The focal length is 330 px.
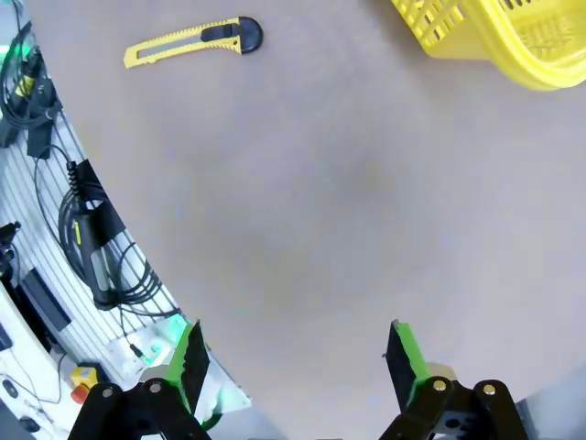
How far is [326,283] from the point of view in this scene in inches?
13.26

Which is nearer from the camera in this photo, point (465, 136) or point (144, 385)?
point (144, 385)

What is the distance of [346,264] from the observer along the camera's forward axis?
32.8 cm

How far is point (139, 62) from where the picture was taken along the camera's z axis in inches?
10.99

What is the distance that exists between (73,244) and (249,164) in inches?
17.51

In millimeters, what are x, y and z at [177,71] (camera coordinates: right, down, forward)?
(-113, -152, 287)

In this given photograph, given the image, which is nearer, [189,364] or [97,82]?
[189,364]

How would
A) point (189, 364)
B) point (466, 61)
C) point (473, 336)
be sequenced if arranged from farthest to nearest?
1. point (473, 336)
2. point (466, 61)
3. point (189, 364)

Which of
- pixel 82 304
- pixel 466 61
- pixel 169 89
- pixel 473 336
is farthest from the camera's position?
pixel 82 304

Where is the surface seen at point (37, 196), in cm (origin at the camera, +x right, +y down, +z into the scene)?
(-50.2, -6.1, 51.7)

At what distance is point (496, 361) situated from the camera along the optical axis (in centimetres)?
34.6

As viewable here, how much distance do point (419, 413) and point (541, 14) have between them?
36.5 cm

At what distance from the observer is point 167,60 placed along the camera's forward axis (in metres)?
0.28

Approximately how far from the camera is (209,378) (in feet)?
1.86

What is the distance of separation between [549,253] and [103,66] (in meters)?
0.54

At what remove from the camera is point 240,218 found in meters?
0.33

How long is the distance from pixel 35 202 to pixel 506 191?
770mm

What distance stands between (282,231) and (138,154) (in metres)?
0.17

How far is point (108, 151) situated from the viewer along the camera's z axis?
1.054 ft

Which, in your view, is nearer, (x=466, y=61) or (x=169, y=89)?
(x=466, y=61)

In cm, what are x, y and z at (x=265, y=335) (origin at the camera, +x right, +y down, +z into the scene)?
(-3.2, 12.4, 36.8)

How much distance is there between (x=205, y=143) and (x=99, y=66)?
16.2 centimetres

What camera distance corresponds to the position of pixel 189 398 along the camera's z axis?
0.342 ft
